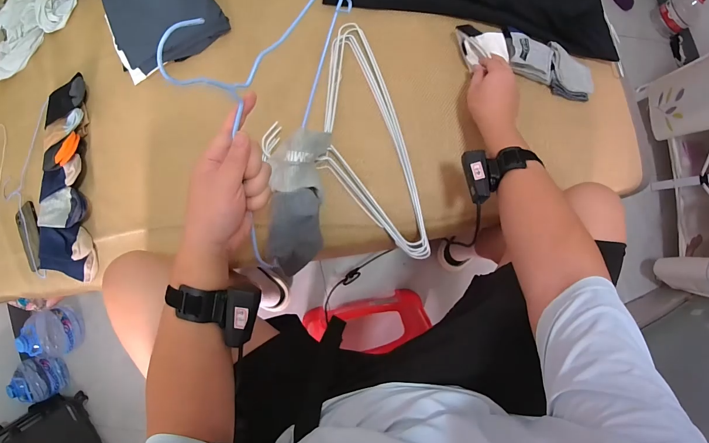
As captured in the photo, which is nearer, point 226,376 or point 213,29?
point 226,376

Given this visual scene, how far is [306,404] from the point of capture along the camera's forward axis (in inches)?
16.03

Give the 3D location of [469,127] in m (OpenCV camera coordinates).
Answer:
(0.191, -0.157, 0.563)

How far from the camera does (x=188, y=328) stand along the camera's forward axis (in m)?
0.332

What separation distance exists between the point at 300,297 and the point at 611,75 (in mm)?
939

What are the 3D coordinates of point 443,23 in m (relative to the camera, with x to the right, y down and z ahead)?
(0.159, -0.356, 0.560)

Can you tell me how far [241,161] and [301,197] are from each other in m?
0.118

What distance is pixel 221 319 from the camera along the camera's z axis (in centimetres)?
35.5

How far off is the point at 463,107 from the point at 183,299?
0.505 m

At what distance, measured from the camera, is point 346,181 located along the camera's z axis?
1.832 ft

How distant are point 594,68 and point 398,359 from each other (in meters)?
0.654

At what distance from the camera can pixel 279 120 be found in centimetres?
54.8

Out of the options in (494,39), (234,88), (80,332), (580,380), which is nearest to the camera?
(580,380)

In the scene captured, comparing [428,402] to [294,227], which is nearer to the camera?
[428,402]

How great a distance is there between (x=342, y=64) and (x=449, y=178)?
0.260 m

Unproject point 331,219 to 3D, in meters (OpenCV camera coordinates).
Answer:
(-0.037, -0.003, 0.569)

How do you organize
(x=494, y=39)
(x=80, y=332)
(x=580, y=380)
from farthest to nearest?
1. (x=80, y=332)
2. (x=494, y=39)
3. (x=580, y=380)

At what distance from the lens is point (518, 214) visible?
1.299 feet

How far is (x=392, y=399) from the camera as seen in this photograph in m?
0.391

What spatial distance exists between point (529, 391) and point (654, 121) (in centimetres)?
104.1

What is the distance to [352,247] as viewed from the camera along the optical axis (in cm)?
59.7

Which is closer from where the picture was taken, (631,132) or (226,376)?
(226,376)

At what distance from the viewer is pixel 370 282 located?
0.966 meters
